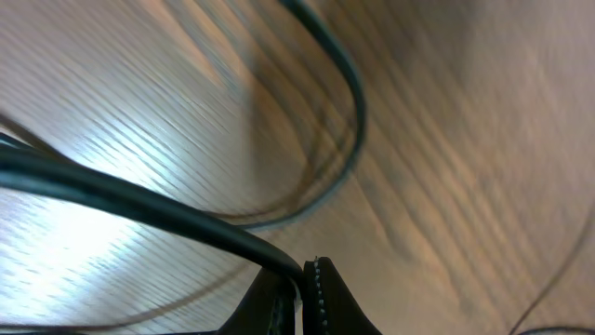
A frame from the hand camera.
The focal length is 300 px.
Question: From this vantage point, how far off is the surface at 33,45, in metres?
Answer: 0.121 metres

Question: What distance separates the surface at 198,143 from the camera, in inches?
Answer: 5.8 inches

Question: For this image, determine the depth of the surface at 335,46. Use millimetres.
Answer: 148 millimetres

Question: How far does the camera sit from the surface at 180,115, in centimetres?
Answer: 14.1 centimetres

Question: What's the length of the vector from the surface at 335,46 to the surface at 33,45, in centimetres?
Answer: 12.8 centimetres

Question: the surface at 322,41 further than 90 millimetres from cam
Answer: yes

